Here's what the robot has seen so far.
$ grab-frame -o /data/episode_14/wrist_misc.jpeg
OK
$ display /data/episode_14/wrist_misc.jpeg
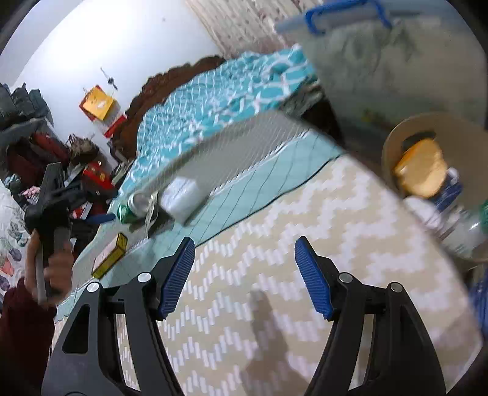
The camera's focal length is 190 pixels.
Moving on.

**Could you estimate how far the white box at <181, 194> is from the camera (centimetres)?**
25.7 centimetres

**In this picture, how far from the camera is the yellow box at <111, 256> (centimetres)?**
29.9 centimetres

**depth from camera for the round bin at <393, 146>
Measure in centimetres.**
16.7 centimetres

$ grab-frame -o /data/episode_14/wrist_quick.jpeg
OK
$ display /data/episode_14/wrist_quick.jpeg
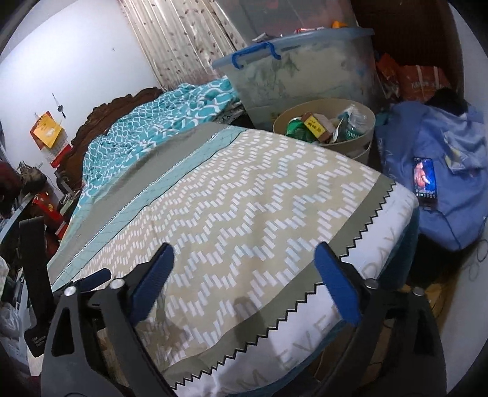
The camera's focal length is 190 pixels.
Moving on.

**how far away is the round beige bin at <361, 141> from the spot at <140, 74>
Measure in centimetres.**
268.1 centimetres

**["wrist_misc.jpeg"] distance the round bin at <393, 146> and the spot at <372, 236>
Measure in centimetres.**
13.7 centimetres

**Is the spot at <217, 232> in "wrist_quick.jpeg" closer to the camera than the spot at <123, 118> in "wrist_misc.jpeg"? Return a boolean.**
True

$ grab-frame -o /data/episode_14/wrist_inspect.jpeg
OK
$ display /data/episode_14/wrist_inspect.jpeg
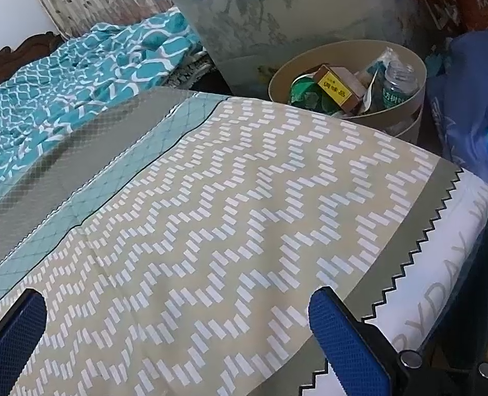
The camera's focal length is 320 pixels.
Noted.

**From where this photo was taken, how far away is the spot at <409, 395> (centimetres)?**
5.7 centimetres

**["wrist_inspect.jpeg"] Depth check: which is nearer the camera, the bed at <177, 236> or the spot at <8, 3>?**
The bed at <177, 236>

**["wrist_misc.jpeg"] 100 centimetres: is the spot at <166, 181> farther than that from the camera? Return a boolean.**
False

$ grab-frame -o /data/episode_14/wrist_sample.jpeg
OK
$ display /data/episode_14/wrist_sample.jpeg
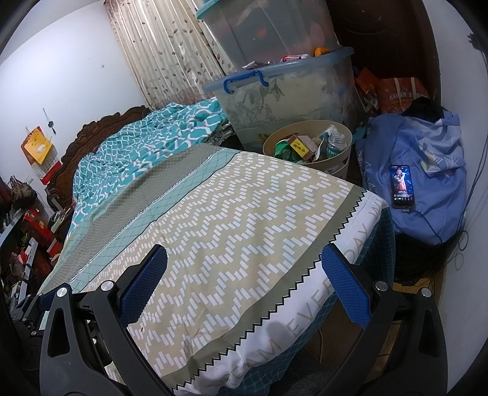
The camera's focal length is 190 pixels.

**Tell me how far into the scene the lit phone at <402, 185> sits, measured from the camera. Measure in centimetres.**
40.9 centimetres

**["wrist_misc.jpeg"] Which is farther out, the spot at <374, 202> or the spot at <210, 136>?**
The spot at <210, 136>

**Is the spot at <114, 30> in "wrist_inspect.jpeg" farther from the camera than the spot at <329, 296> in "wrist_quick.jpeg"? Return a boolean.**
True

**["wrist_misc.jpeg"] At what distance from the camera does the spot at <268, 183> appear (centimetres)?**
22.2 centimetres

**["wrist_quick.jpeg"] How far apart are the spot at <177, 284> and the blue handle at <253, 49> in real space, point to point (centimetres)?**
50.0 centimetres

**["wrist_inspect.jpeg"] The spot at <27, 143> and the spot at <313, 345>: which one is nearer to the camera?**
The spot at <313, 345>

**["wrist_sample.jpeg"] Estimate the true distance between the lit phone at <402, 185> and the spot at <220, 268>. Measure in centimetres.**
54.7 centimetres

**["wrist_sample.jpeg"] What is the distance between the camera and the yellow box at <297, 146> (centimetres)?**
37.8 centimetres

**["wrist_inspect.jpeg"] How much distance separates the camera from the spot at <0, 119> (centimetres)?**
147.4 centimetres

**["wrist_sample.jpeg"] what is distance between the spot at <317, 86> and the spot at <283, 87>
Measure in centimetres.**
9.2 centimetres

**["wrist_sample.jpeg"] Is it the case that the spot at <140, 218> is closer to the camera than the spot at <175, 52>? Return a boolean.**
True

